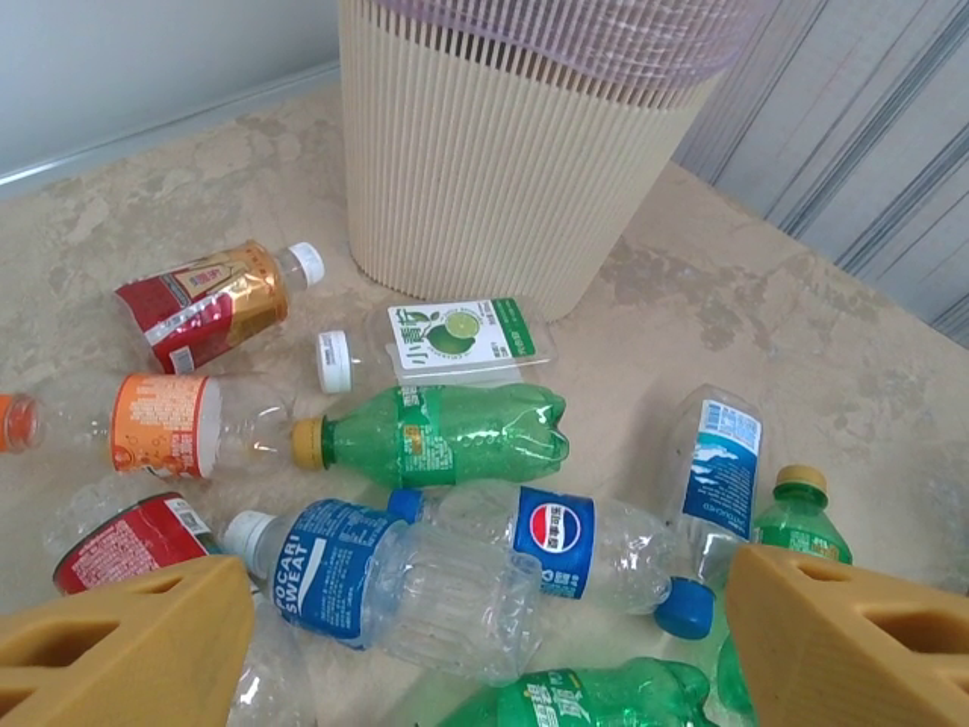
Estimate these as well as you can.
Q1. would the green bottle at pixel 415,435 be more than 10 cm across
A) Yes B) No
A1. B

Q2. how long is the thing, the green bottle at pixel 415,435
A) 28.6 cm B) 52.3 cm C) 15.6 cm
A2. C

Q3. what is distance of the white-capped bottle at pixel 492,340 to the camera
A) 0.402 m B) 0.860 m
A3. A

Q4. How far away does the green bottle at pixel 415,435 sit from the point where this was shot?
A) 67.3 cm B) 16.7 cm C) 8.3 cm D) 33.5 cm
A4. D

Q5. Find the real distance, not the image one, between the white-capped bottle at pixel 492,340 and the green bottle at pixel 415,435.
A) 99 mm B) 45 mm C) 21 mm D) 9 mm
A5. A

